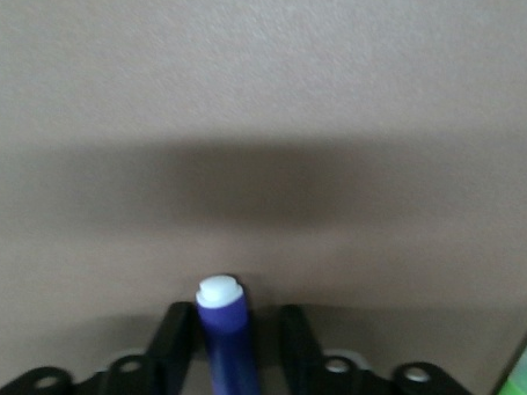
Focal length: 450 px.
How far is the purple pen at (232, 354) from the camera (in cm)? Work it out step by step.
Real span ≈ 1.4 cm
Opposite edges: (208, 359), (252, 351)
Span in the image = √((252 − 208)² + (359 − 351)²) = 45 px
Depth = focal length × real span / span in the image = 450 × 1.4 / 45 = 14.0 cm
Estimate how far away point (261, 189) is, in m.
0.14
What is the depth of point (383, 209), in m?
0.14
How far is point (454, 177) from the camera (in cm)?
13.6
